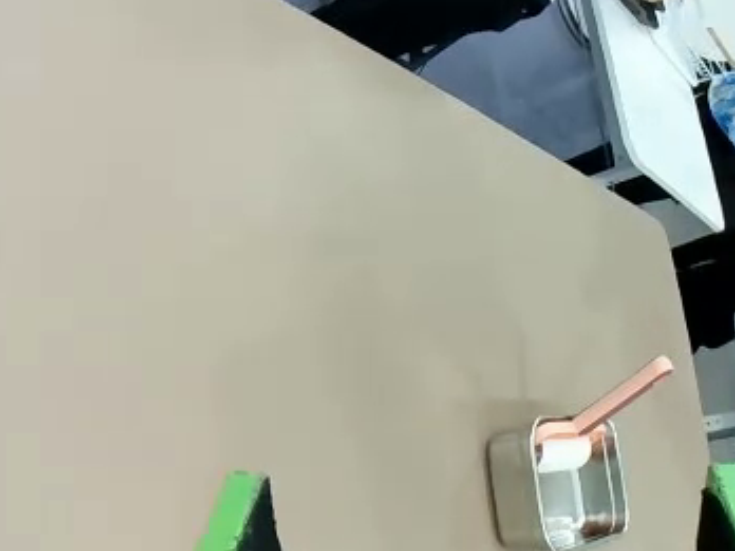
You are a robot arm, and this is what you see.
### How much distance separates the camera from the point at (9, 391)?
Close to 14.5 inches.

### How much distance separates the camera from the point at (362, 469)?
Close to 21.7 inches.

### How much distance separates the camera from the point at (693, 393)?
Close to 45.5 inches.

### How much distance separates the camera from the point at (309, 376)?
Close to 21.2 inches.

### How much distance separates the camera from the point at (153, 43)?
Close to 19.7 inches.

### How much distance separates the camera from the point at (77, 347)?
Close to 16.0 inches.

